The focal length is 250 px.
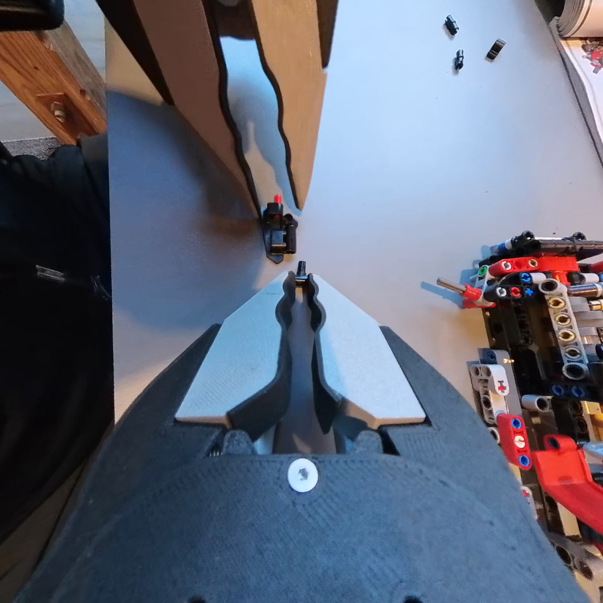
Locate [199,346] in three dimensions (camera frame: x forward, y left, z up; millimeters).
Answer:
(86, 35, -15)

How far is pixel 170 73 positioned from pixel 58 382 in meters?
0.194

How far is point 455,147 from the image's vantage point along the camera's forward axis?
191 millimetres

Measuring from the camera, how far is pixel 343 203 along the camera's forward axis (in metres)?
0.171

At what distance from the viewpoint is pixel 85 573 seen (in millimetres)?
38

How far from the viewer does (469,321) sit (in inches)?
6.18

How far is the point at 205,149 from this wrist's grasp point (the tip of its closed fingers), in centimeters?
11.2

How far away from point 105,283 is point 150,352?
0.387 ft

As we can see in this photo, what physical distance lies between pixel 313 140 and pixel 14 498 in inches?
11.44

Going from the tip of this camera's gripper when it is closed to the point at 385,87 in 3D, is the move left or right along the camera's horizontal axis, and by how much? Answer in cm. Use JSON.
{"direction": "right", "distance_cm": 6.7}

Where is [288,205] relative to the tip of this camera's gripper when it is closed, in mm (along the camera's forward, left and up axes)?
(15, 8, 50)

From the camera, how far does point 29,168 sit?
0.270 metres

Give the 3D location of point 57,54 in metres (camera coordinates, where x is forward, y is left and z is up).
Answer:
(0.672, 0.647, 0.656)

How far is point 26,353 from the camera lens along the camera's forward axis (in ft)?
0.497

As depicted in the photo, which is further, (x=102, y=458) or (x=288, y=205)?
(x=288, y=205)

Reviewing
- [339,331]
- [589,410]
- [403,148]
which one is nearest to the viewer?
[339,331]

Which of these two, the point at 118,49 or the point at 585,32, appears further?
the point at 585,32

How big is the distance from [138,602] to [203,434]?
1.05 inches

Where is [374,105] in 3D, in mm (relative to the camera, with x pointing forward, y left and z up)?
(194, -56, 150)

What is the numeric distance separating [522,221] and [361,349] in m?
0.180

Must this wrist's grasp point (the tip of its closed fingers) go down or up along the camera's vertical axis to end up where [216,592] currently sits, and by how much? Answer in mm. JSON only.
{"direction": "down", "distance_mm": 57}

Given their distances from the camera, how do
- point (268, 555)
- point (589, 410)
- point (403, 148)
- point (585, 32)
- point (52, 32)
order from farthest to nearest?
point (52, 32) → point (585, 32) → point (403, 148) → point (589, 410) → point (268, 555)

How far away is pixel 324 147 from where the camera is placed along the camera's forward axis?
0.182 metres

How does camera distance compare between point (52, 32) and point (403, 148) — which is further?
point (52, 32)

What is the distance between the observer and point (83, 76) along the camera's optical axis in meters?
0.767

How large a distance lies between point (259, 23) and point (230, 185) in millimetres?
82

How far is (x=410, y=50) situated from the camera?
0.696ft
